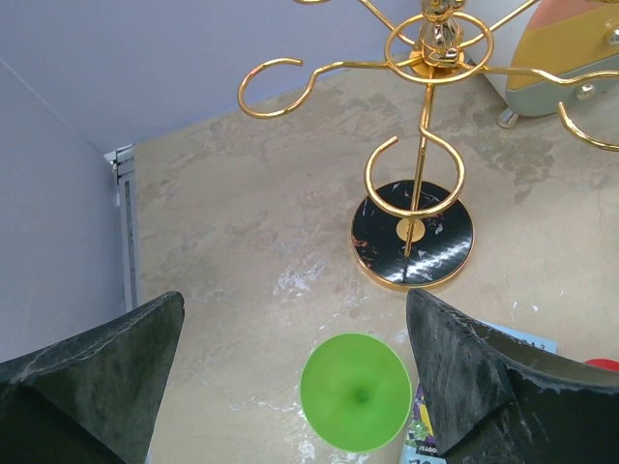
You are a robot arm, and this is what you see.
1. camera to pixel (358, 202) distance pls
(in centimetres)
53.6 cm
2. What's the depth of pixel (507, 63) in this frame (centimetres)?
43.4 cm
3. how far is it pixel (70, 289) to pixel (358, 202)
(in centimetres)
39.6 cm
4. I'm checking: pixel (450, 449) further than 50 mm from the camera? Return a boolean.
true
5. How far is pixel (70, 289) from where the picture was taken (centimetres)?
47.4 cm
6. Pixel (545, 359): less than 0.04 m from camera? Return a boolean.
false
